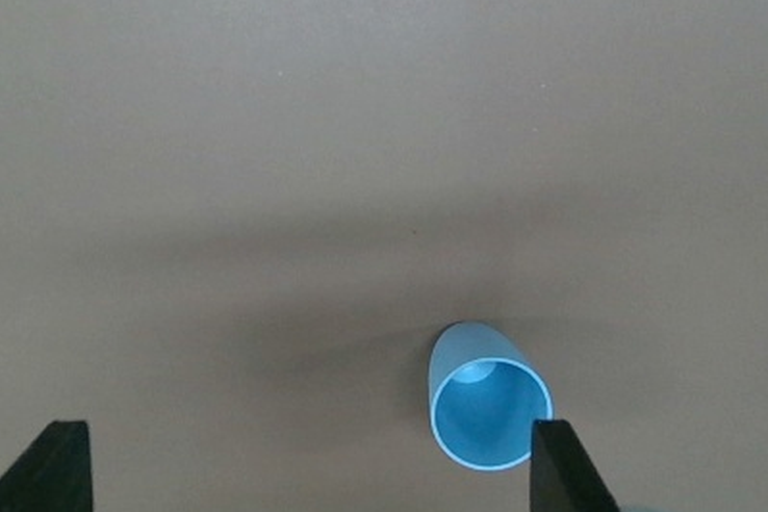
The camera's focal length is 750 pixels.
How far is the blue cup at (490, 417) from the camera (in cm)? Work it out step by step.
Physical size: about 10.0 cm
Endpoints: (490, 326), (490, 470)
Size in pixels = 470 - 326 = 144 px
Depth = focal length * physical size / size in pixels = 750 * 10.0 / 144 = 52.1 cm
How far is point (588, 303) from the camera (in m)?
0.58
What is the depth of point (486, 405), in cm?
56.0
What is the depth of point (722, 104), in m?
0.56
